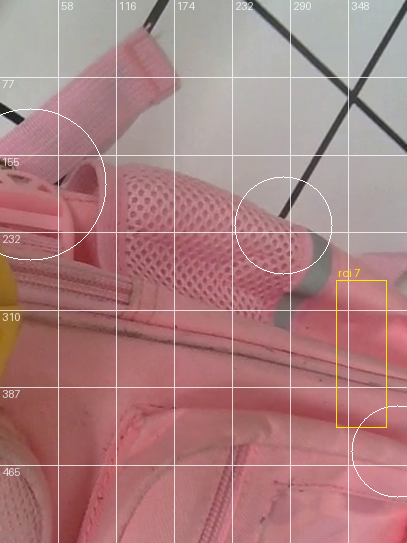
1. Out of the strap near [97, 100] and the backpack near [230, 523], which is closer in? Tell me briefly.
the backpack
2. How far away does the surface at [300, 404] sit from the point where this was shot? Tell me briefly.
The surface at [300, 404] sits about 164 millimetres away.
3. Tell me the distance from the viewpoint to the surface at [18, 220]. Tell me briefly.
Roughly 145 millimetres from the viewpoint.
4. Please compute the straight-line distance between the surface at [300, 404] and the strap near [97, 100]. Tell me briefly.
Close to 142 millimetres.
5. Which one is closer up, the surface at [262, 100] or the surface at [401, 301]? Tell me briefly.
Looks like the surface at [401, 301].
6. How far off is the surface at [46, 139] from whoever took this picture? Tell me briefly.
Estimated at 199 millimetres.
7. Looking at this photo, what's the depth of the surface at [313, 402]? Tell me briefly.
It's 167 millimetres away.
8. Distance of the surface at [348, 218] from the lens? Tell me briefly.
Somewhere near 265 millimetres.
